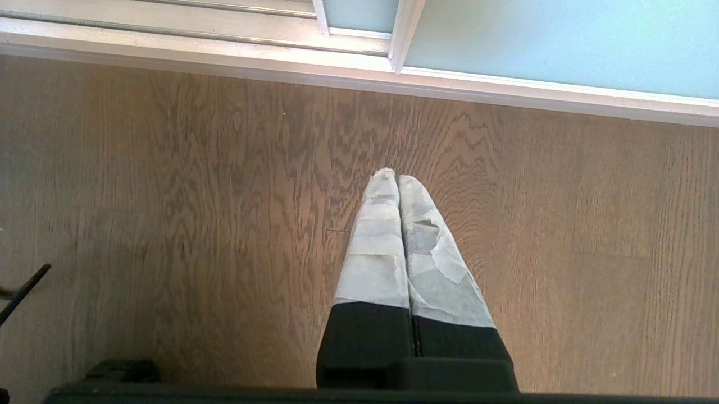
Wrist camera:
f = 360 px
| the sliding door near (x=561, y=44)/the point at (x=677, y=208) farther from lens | point at (x=677, y=208) |
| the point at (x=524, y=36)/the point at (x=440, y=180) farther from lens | point at (x=440, y=180) |
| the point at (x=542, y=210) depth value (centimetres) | 59.6 |
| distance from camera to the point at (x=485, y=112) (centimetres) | 58.1 |
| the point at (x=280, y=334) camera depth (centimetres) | 59.1 |
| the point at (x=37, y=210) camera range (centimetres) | 56.9 |
